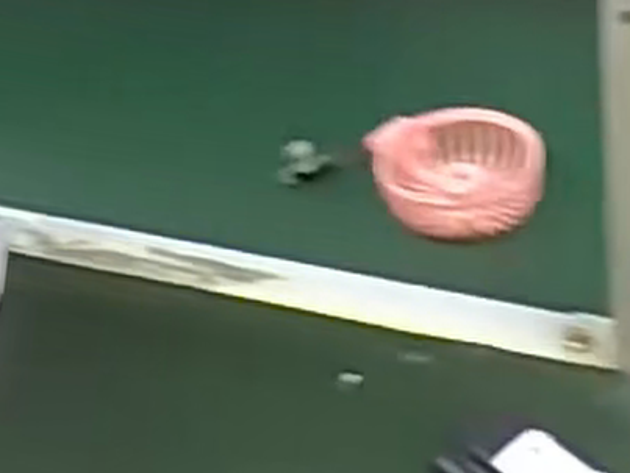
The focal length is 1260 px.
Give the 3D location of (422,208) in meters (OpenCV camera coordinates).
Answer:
(0.060, -0.016, 0.692)

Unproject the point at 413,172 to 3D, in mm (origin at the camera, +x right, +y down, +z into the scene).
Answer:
(55, -36, 702)

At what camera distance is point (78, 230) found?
72.7 centimetres

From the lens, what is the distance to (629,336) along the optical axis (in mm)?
537

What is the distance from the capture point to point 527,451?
504mm

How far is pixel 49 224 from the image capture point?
2.367 ft

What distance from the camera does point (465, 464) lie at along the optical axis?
514 millimetres

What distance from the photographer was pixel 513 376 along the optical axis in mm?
564

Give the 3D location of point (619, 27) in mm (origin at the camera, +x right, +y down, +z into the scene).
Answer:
(114, -78, 458)

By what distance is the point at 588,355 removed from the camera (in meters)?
0.576

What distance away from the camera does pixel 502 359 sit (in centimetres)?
57.4

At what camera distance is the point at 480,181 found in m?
0.699
